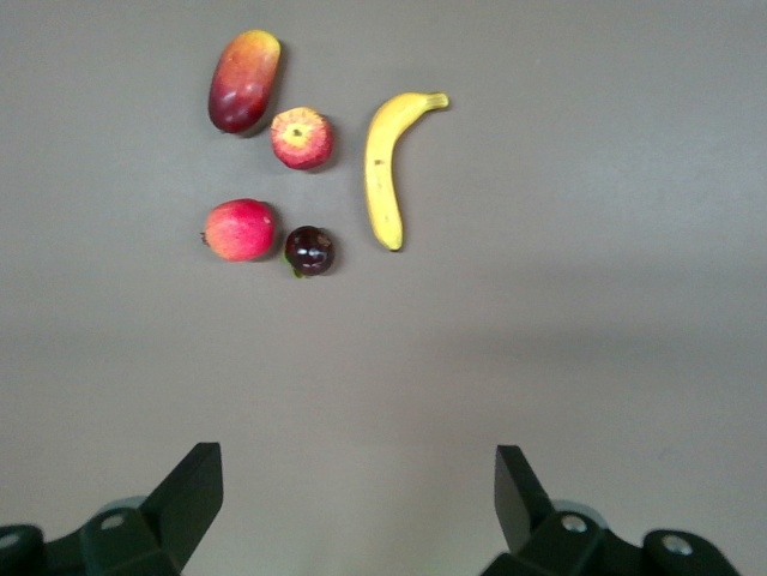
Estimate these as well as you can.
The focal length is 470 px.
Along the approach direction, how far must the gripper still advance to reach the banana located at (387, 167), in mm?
Roughly 391mm.
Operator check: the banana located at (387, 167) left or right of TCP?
Right, I think.
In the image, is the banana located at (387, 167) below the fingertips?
No.
